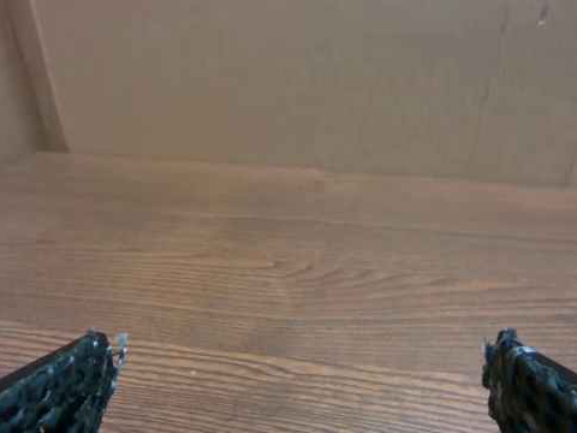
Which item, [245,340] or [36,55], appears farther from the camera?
[36,55]

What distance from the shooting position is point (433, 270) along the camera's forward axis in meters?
0.395

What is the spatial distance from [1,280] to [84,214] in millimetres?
132

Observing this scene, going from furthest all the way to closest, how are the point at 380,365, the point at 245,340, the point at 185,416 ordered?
the point at 245,340 → the point at 380,365 → the point at 185,416

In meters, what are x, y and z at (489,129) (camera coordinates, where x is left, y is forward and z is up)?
(-0.293, 0.552, 0.127)

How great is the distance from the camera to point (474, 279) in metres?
0.378

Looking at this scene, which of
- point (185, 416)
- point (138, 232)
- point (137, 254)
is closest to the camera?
point (185, 416)

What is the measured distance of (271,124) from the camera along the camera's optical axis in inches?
23.95

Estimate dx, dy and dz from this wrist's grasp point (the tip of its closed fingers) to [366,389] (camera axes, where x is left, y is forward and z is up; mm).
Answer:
(-52, 182, -90)

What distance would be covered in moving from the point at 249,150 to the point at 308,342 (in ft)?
1.280

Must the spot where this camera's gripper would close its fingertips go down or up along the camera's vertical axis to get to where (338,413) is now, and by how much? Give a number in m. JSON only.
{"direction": "down", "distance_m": 0.099}

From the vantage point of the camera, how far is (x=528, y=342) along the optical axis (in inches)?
12.16

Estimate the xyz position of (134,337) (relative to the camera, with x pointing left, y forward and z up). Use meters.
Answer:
(0.126, 0.324, -0.099)

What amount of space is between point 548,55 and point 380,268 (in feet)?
1.237

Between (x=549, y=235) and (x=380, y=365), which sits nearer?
(x=380, y=365)

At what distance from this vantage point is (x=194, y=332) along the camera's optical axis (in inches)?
12.89

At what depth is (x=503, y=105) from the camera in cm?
53.4

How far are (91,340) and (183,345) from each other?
9.47 inches

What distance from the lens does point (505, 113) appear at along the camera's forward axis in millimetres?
538

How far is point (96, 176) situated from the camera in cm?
60.6

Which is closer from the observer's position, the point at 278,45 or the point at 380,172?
the point at 278,45

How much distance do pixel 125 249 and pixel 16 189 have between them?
261mm

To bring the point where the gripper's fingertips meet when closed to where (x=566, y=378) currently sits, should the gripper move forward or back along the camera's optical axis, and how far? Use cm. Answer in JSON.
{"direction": "back", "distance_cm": 2.5}

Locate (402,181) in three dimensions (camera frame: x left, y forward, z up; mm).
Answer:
(-171, 581, 53)

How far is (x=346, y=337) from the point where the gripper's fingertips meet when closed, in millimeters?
237

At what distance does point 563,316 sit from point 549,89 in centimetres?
33.9

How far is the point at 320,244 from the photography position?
0.437 metres
